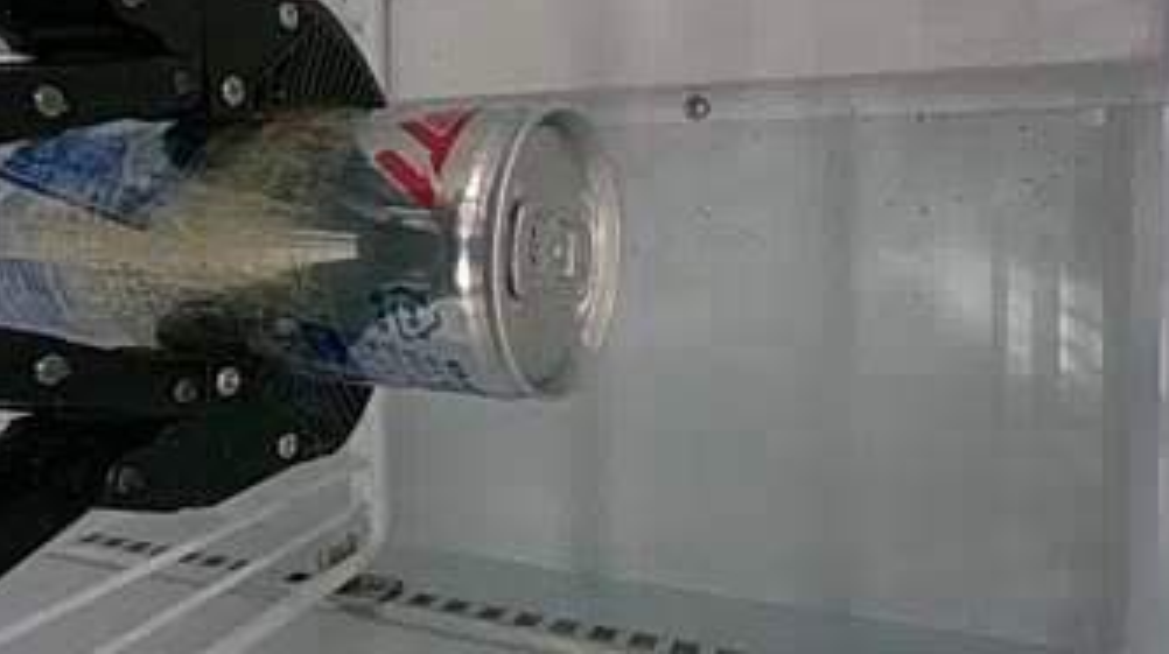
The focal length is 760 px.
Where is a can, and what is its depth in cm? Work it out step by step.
Position in the image: (271, 236)
Edges: (304, 113), (304, 375)
Span in pixels = 375 - 113 = 262 px
True span ≈ 4.6 cm
Distance = focal length * true span / span in pixels = 760 * 4.6 / 262 = 13.3 cm
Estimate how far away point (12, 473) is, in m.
0.103
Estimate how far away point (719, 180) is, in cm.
27.6
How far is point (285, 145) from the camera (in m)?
0.129
